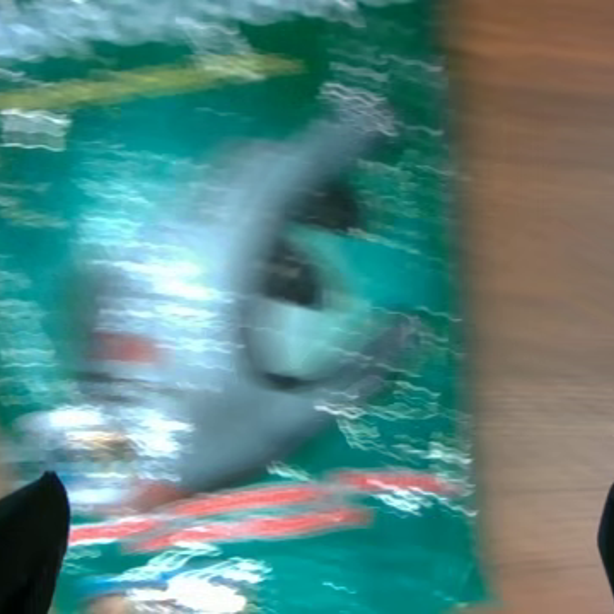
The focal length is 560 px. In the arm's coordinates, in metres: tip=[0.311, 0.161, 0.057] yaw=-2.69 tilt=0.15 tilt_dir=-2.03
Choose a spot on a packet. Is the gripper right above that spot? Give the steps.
Packet: at (166, 162)
Where the gripper would land: (305, 346)
Gap right in the image ≈ -0.035 m
Gap up in the image ≈ 0.052 m
Image right, in the arm's axes = (cos(yaw), sin(yaw)) = (cos(-2.69), sin(-2.69)) = (-0.900, -0.436)
Image up, in the arm's axes = (-sin(yaw), cos(yaw)) = (0.436, -0.900)
Move = gap right × image right + gap up × image up = -0.035 × (-0.900, -0.436) + 0.052 × (0.436, -0.900) = (0.054, -0.032) m
Goal = tip + move = (0.311, 0.161) + (0.054, -0.032) = (0.365, 0.129) m
Length of the move = √(0.054² + (-0.032)²) = 0.063 m
Lined up (within 0.02 m)? 0.063 ≥ 0.02, so no
